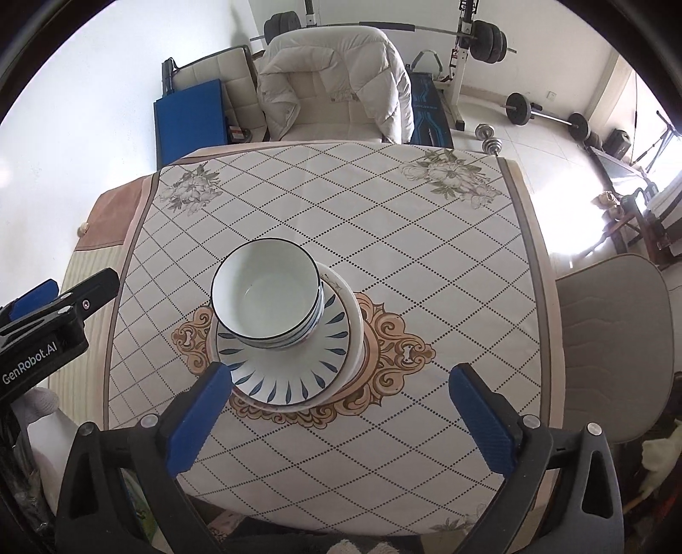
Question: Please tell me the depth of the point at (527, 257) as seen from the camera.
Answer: Around 36.4 centimetres.

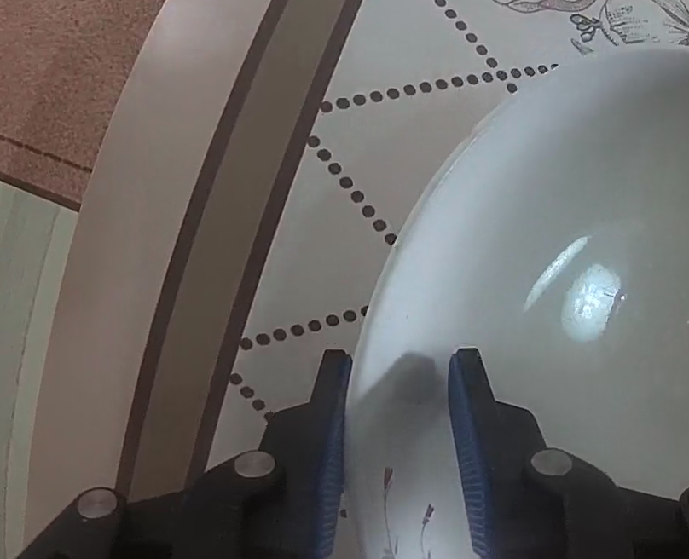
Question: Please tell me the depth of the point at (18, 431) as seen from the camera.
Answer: Around 13.5 centimetres.

